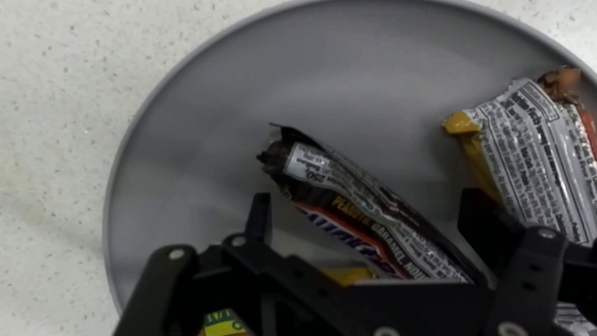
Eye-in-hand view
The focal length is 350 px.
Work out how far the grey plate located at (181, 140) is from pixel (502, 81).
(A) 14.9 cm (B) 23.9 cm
(A) 14.9 cm
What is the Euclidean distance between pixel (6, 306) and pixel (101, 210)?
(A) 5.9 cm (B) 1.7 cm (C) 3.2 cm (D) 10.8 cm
(D) 10.8 cm
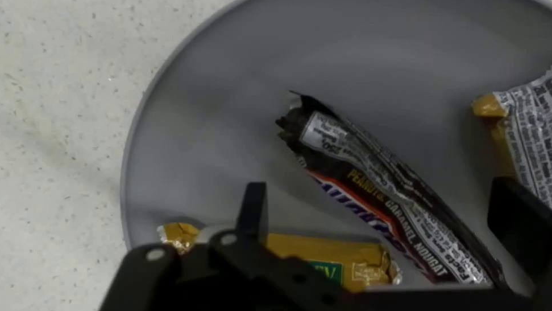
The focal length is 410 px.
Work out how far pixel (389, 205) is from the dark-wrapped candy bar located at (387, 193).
0.9 cm
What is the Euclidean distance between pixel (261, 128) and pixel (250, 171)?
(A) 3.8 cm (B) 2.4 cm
(B) 2.4 cm
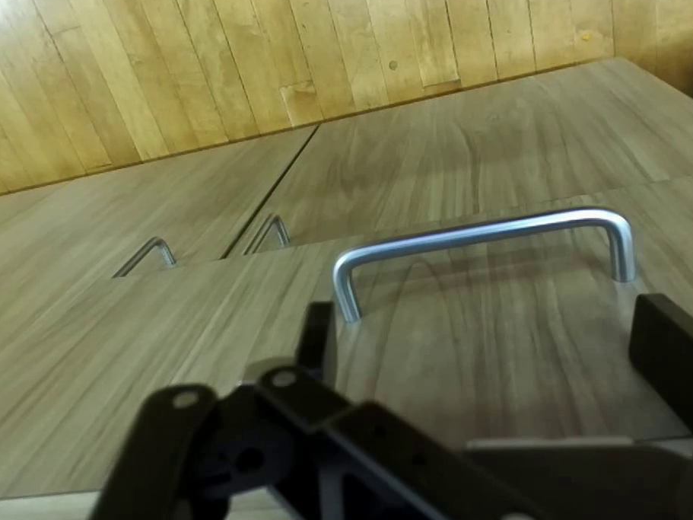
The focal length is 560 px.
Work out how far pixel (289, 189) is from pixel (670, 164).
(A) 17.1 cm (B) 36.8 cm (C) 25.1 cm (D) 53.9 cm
(B) 36.8 cm
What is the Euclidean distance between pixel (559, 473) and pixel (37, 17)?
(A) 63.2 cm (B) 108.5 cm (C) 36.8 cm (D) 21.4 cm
(B) 108.5 cm
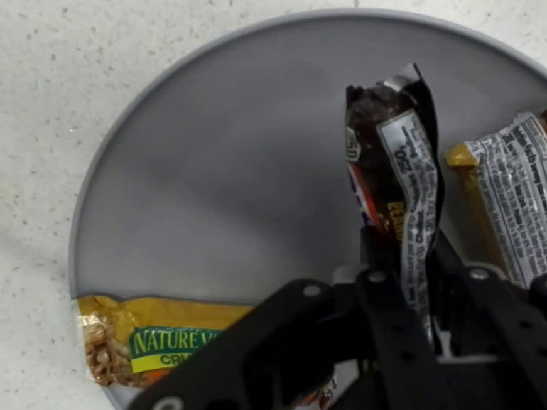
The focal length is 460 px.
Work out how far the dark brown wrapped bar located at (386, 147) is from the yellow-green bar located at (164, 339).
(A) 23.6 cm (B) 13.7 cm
(B) 13.7 cm
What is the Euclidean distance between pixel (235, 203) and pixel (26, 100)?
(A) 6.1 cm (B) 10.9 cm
(B) 10.9 cm
